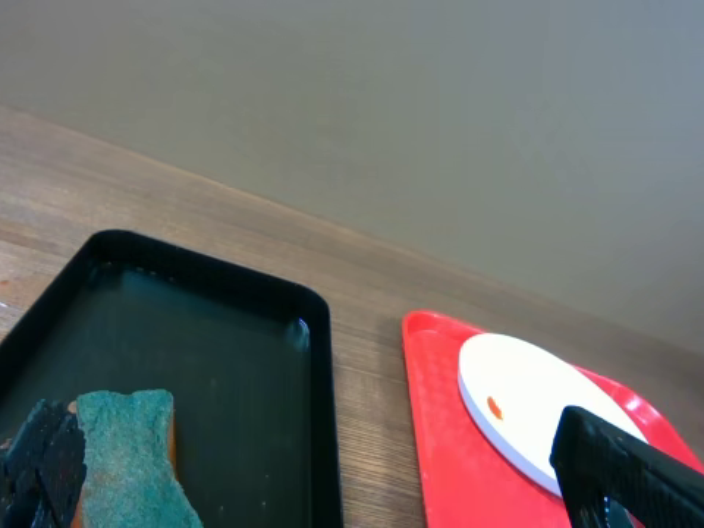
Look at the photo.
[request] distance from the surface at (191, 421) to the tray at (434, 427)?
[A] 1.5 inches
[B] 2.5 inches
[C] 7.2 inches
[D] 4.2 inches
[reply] C
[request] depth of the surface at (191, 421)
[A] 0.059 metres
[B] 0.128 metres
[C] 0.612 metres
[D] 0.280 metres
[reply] D
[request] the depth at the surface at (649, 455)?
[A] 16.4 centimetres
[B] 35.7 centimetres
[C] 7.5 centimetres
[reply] C
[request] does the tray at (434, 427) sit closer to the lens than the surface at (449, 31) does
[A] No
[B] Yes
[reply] B
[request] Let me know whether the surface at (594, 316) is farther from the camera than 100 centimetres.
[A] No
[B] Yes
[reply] A
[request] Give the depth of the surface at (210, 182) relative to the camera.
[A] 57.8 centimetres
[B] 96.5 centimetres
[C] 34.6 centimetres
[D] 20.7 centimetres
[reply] A
